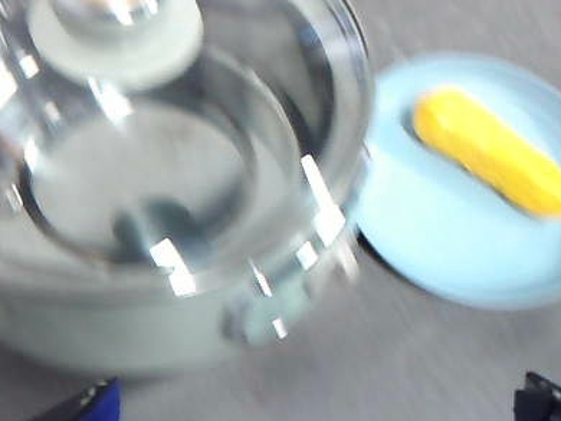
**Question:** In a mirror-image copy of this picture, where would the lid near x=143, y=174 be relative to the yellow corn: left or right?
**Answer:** right

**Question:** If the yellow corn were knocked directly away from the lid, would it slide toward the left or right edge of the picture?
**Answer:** right

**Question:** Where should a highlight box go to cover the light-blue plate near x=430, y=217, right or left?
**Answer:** right

